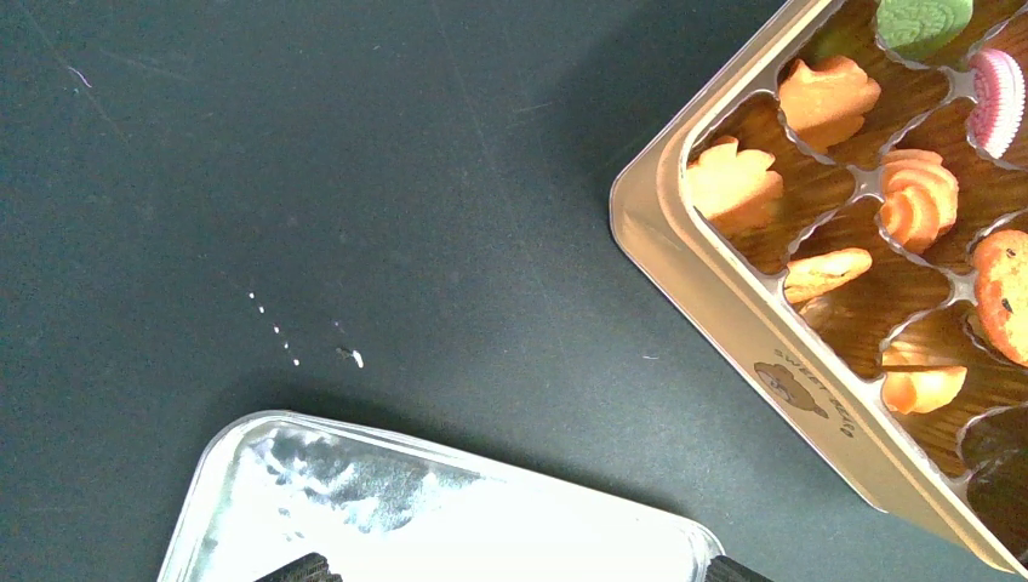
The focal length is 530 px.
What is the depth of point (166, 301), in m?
0.171
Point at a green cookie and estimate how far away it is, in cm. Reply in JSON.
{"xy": [919, 23], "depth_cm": 16.7}
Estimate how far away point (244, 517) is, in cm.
17.2
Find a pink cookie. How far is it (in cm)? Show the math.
Pixel: (997, 114)
Opposite edges: (997, 50), (997, 158)
Span in the image = 158 - 50 = 108 px
Physical span ≈ 3.4 cm
Distance = focal length · physical span / span in the image = 530 · 3.4 / 108 = 16.7 cm
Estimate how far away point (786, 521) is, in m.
0.205
